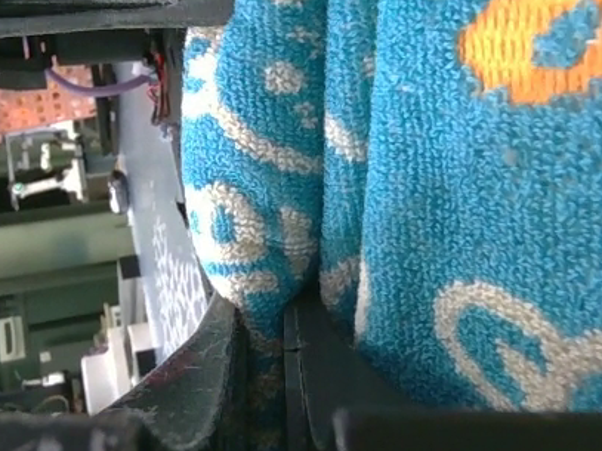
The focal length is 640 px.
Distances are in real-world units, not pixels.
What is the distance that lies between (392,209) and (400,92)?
1.9 cm

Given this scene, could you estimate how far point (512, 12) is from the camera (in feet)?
0.274

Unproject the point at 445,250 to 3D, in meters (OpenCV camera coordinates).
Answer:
(0.022, 0.004, 0.099)

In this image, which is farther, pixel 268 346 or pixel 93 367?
pixel 93 367

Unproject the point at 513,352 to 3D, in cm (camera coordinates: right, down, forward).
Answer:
(3.1, 1.8, 9.3)

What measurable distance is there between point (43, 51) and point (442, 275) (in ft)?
0.980

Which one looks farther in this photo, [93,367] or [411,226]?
[93,367]

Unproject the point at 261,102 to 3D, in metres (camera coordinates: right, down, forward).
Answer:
(-0.007, -0.022, 0.116)

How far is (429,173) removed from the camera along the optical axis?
0.099m

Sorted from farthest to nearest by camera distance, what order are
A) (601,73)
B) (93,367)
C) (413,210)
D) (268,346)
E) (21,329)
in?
(21,329)
(93,367)
(268,346)
(413,210)
(601,73)

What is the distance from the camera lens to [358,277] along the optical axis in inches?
4.50

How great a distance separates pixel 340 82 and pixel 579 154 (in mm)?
44

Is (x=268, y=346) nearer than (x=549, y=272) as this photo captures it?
No

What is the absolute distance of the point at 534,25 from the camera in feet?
0.266

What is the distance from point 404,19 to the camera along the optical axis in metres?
0.095

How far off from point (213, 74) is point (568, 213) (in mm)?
68

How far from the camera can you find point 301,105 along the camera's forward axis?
11.7 cm

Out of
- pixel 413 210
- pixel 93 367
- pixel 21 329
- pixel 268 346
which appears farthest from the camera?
pixel 21 329

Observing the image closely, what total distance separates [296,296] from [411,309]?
30 millimetres

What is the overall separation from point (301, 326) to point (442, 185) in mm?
35

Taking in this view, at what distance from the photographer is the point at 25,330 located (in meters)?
4.232

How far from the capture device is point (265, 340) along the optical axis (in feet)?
0.405

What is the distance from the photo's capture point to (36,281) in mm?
4230
